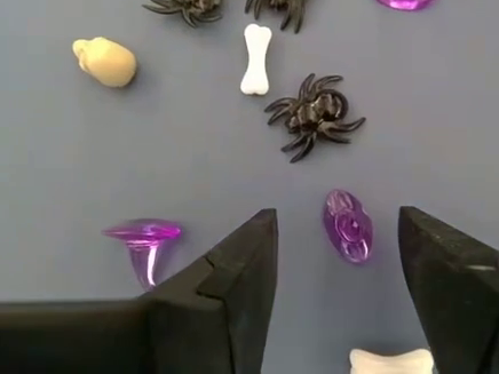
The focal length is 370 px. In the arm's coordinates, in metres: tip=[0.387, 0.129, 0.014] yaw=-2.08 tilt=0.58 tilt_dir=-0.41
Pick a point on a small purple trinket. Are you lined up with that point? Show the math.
Small purple trinket: at (346, 220)
Going straight down, the gripper lands at: (335, 232)
Gap right in the picture: about 0.004 m
Gap up in the picture: about 0.003 m
Picture right, in the arm's axes = (cos(yaw), sin(yaw)) = (cos(-2.08), sin(-2.08)) = (-0.487, -0.873)
Picture up, in the arm's axes = (-sin(yaw), cos(yaw)) = (0.873, -0.487)
Move = gap right * picture right + gap up * picture up = 0.004 * (-0.487, -0.873) + 0.003 * (0.873, -0.487) = (0.001, -0.005) m
Goal = tip + move = (0.387, 0.129) + (0.001, -0.005) = (0.388, 0.124) m
Length of the move = sqrt(0.001^2 + (-0.005)^2) = 0.005 m
Lined up (within 0.02 m)? 0.005 < 0.02, so yes
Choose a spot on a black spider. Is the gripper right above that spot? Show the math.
Black spider: at (314, 112)
Going straight down, the gripper lands at: (335, 232)
Gap right in the picture: about -0.006 m
Gap up in the picture: about 0.040 m
Picture right, in the arm's axes = (cos(yaw), sin(yaw)) = (cos(-2.08), sin(-2.08)) = (-0.487, -0.873)
Picture up, in the arm's axes = (-sin(yaw), cos(yaw)) = (0.873, -0.487)
Move = gap right * picture right + gap up * picture up = -0.006 * (-0.487, -0.873) + 0.040 * (0.873, -0.487) = (0.038, -0.014) m
Goal = tip + move = (0.387, 0.129) + (0.038, -0.014) = (0.425, 0.115) m
Length of the move = sqrt(0.038^2 + (-0.014)^2) = 0.040 m
Lined up (within 0.02 m)? 0.040 >= 0.02, so no
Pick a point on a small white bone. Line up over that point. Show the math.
Small white bone: at (258, 34)
Going straight down, the gripper lands at: (335, 232)
Gap right in the picture: about -0.026 m
Gap up in the picture: about 0.069 m
Picture right, in the arm's axes = (cos(yaw), sin(yaw)) = (cos(-2.08), sin(-2.08)) = (-0.487, -0.873)
Picture up, in the arm's axes = (-sin(yaw), cos(yaw)) = (0.873, -0.487)
Move = gap right * picture right + gap up * picture up = -0.026 * (-0.487, -0.873) + 0.069 * (0.873, -0.487) = (0.073, -0.011) m
Goal = tip + move = (0.387, 0.129) + (0.073, -0.011) = (0.460, 0.118) m
Length of the move = sqrt(0.073^2 + (-0.011)^2) = 0.074 m
Lined up to begin with (within 0.02 m)? 0.074 >= 0.02, so no
